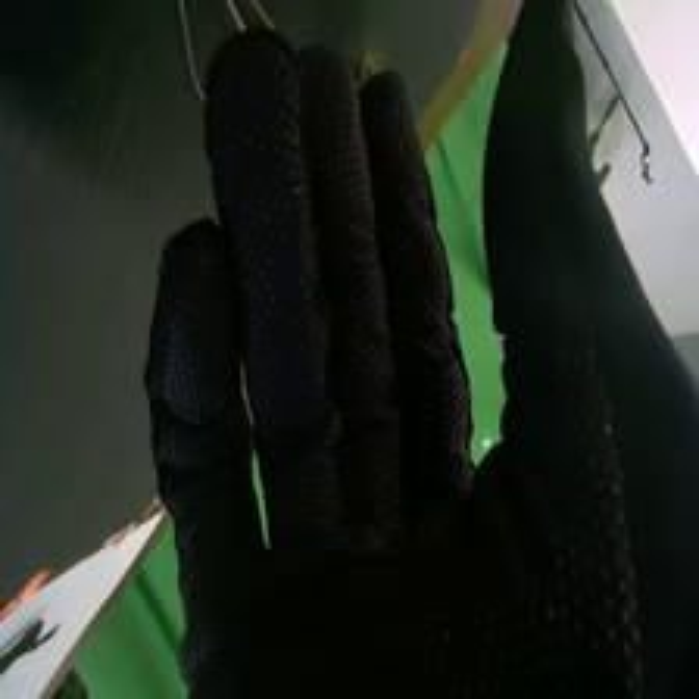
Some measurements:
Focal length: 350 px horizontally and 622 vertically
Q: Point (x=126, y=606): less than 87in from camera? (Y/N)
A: Y
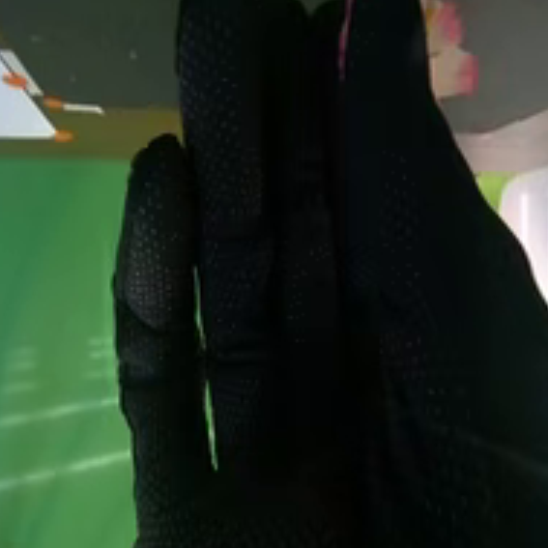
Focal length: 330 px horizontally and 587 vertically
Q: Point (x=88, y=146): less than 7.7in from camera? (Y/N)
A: N
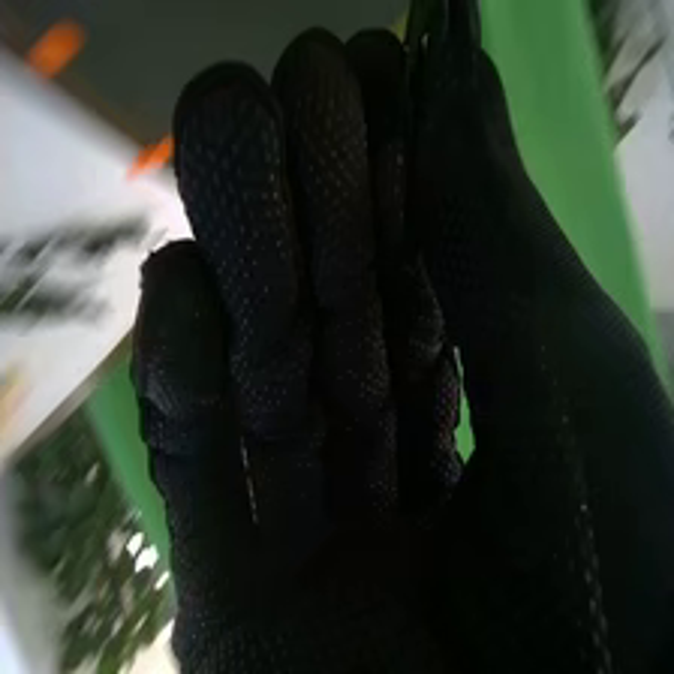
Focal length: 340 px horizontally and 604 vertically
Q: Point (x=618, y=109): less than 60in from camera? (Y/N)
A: N
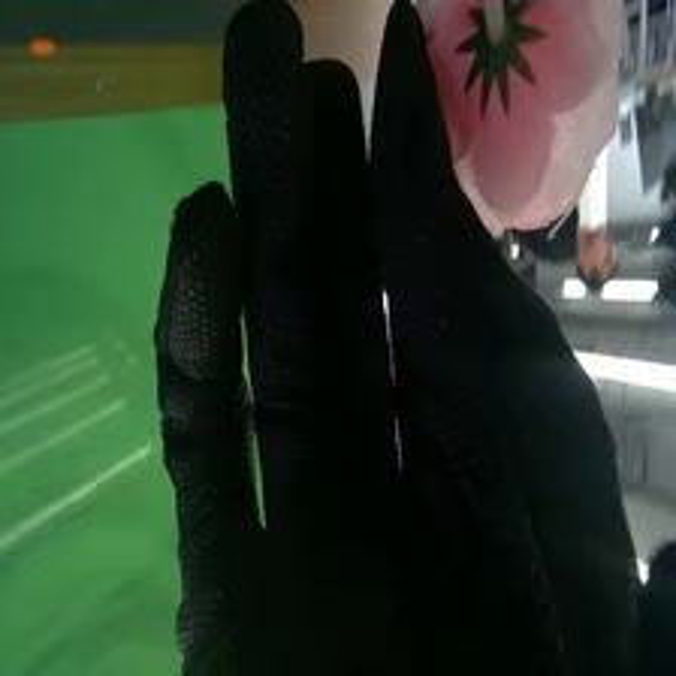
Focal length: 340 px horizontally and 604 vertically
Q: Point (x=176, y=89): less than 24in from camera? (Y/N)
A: Y
